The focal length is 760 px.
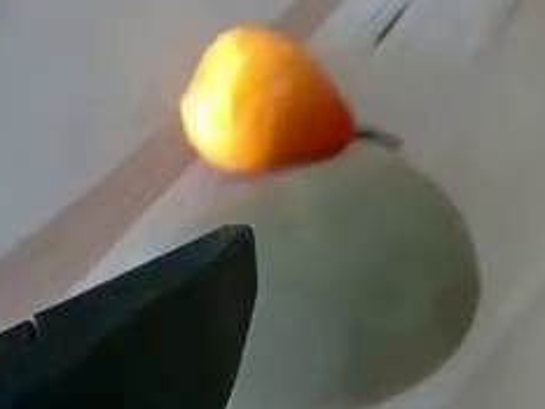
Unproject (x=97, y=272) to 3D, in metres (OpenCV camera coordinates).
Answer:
(-0.037, 0.015, 0.184)

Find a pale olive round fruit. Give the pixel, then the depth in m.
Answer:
(352,288), 0.142 m

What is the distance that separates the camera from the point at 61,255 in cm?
18.3

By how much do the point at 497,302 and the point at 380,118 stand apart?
5.8 cm

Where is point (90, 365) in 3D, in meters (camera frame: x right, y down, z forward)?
(-0.016, 0.014, 0.076)

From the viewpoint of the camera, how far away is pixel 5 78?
0.18m

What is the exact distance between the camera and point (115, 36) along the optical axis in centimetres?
17.9

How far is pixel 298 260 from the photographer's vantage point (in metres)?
0.14

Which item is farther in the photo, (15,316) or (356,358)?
(15,316)

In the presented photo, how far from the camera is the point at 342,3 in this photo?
0.600 ft

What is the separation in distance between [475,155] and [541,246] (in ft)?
0.10

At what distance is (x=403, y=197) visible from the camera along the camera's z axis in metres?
0.15

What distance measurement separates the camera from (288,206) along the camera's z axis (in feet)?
0.48

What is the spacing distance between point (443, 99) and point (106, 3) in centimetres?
8.1

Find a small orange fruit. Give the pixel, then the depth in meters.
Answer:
(267, 101), 0.157 meters

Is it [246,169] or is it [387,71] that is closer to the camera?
[246,169]

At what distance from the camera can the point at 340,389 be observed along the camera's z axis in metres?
0.15

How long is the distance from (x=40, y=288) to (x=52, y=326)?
0.341ft
